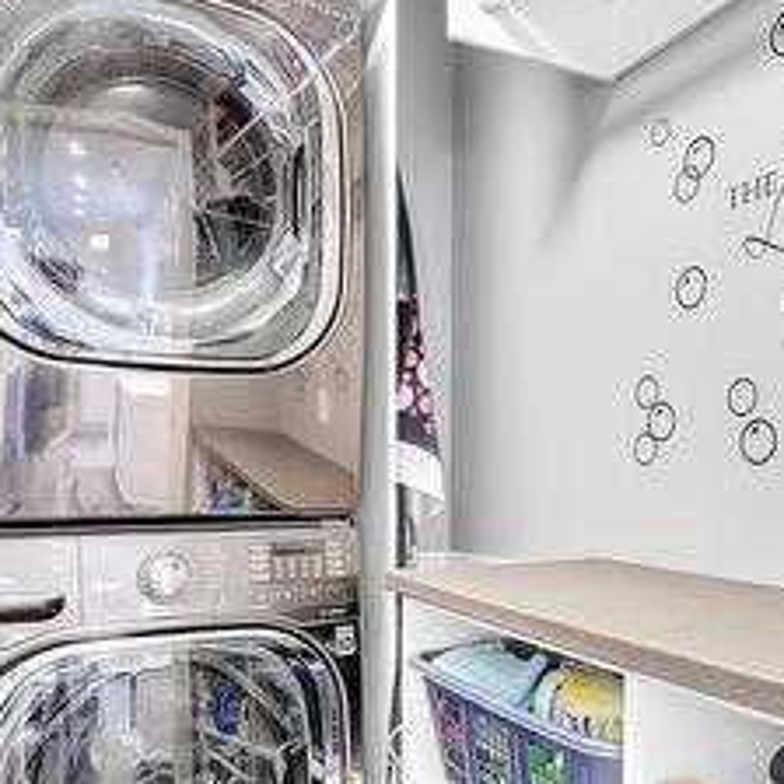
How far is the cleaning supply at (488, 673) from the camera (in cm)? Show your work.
Edges: (431, 657), (535, 689)
True span ≈ 15.5 cm
Span in the image = √((535 − 431)² + (689 − 657)²) = 109 px
Focal length ≈ 830 px
Depth = focal length × true span ÷ span in the image = 830 × 15.5 ÷ 109 = 118.0 cm
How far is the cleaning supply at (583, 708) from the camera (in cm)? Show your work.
Edges: (532, 703), (622, 703)
True span ≈ 11.1 cm
Span in the image = 622 − 532 = 90 px
Depth = focal length × true span ÷ span in the image = 830 × 11.1 ÷ 90 = 102.4 cm
